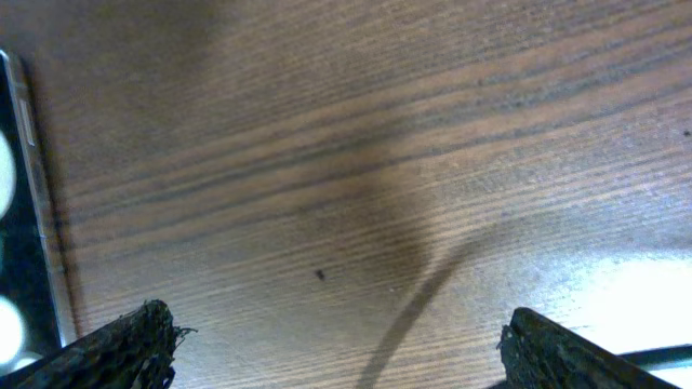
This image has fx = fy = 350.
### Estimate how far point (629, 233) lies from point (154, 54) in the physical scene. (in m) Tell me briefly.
Roughly 0.193 m.

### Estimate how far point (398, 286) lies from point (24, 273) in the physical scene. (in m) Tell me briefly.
Roughly 0.170 m.

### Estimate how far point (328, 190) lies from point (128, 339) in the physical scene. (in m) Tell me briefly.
Roughly 0.080 m.

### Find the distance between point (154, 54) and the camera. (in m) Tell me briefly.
0.145 m.

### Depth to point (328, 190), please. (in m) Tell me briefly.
Estimated at 0.136 m.

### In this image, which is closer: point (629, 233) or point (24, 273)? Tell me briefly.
point (629, 233)

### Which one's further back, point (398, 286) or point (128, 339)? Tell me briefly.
Point (398, 286), I'd say.

